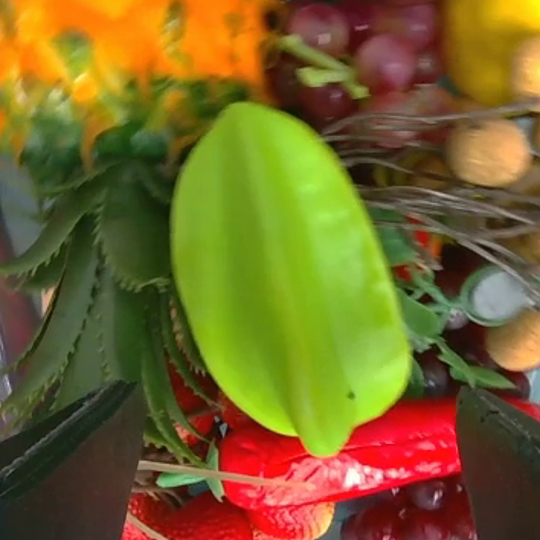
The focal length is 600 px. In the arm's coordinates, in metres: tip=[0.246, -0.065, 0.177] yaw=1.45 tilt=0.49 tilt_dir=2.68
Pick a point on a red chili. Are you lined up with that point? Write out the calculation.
Red chili: at (406, 447)
Where the gripper would land: (293, 383)
Offset right in the image ~ 0.042 m
Offset up in the image ~ -0.042 m
Image right, in the arm's axes = (cos(yaw), sin(yaw)) = (cos(1.45), sin(1.45)) = (0.121, 0.993)
Image up, in the arm's axes = (-sin(yaw), cos(yaw)) = (-0.993, 0.121)
Move = offset right * image right + offset up * image up = 0.042 * (0.121, 0.993) + (-0.042) * (-0.993, 0.121) = (0.047, 0.037) m
Goal = tip + move = (0.246, -0.065) + (0.047, 0.037) = (0.293, -0.028) m
Length of the move = sqrt(0.047**2 + 0.037**2) = 0.060 m
Lined up (within 0.02 m)? 0.060 >= 0.02, so no
